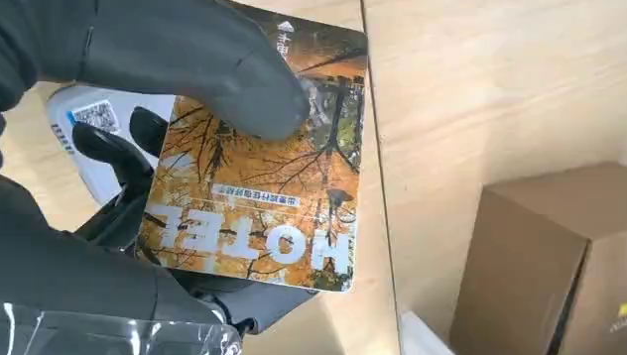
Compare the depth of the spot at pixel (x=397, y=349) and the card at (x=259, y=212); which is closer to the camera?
The card at (x=259, y=212), it seems.

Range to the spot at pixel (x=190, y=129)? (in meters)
The camera is 0.120 m from the spot at pixel (x=190, y=129).

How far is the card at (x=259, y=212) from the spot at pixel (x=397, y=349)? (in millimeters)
~470 mm

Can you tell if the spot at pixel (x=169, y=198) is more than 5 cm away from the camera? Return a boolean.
true

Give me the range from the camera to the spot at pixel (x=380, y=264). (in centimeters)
Depth: 44.2 cm.

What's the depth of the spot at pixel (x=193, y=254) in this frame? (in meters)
It's 0.106 m away.

